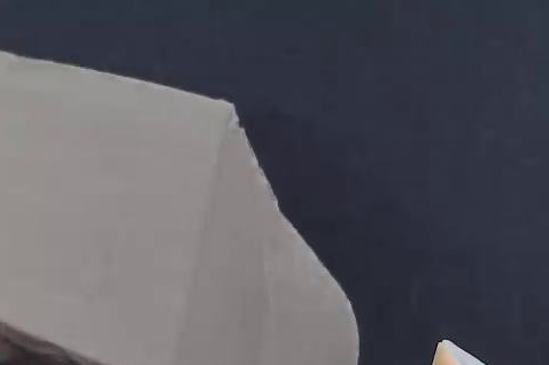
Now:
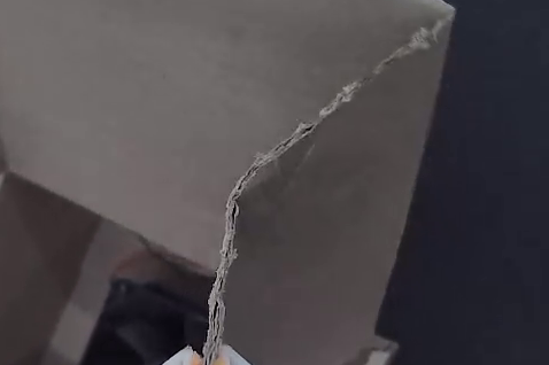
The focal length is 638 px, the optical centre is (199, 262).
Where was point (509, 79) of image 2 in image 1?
[303, 180]
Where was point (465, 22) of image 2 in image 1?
[267, 133]
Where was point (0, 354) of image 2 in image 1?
out of view
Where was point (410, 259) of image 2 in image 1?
hidden
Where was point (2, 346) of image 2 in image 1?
out of view
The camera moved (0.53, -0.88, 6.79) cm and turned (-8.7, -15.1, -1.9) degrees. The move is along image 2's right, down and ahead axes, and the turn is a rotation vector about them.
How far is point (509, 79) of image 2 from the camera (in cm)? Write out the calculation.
Match in image 1: (303, 180)
Lens distortion: too large to triangulate
Depth ≈ 27.1 cm
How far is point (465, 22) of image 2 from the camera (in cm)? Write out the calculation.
Match in image 1: (267, 133)
Lens distortion: too large to triangulate
Depth ≈ 28.2 cm
